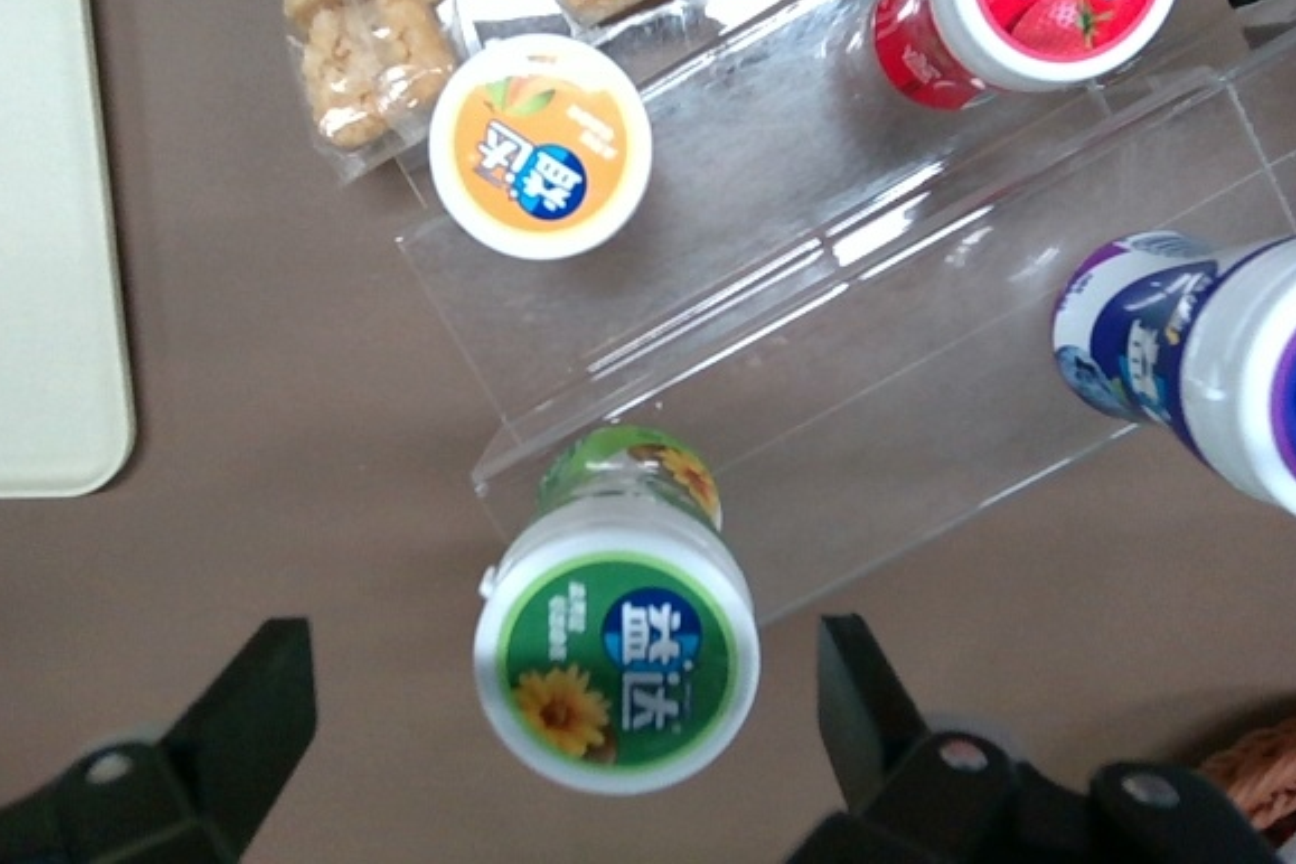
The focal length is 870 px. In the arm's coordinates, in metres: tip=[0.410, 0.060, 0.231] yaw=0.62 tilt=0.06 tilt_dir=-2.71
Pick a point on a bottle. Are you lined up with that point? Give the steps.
Bottle: pixel (614, 641)
Where the gripper would land: (577, 611)
Offset right in the picture ≈ 0.007 m
Offset up in the picture ≈ -0.006 m
Picture right, in the arm's axes = (cos(yaw), sin(yaw)) = (cos(0.62), sin(0.62)) = (0.814, 0.581)
Picture up, in the arm's axes = (-sin(yaw), cos(yaw)) = (-0.581, 0.814)
Move = offset right * picture right + offset up * picture up = 0.007 * (0.814, 0.581) + (-0.006) * (-0.581, 0.814) = (0.009, -0.001) m
New position = tip + move = (0.410, 0.060) + (0.009, -0.001) = (0.419, 0.059) m
Distance to move = sqrt(0.009^2 + (-0.001)^2) = 0.009 m
Lined up (within 0.02 m)? 0.009 < 0.02, so yes
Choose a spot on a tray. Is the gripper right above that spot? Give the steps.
Tray: pixel (14, 336)
Where the gripper would land: (577, 611)
Offset right in the picture ≈ -0.289 m
Offset up in the picture ≈ 0.028 m
Picture right, in the arm's axes = (cos(yaw), sin(yaw)) = (cos(0.62), sin(0.62)) = (0.814, 0.581)
Picture up, in the arm's axes = (-sin(yaw), cos(yaw)) = (-0.581, 0.814)
Move = offset right * picture right + offset up * picture up = -0.289 * (0.814, 0.581) + 0.028 * (-0.581, 0.814) = (-0.252, -0.145) m
New position = tip + move = (0.410, 0.060) + (-0.252, -0.145) = (0.158, -0.085) m
Distance to move = sqrt((-0.252)^2 + (-0.145)^2) = 0.291 m
Lined up (within 0.02 m)? 0.291 >= 0.02, so no
